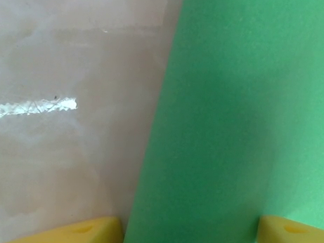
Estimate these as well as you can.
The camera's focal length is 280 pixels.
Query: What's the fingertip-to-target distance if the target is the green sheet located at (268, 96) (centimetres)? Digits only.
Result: 5.1
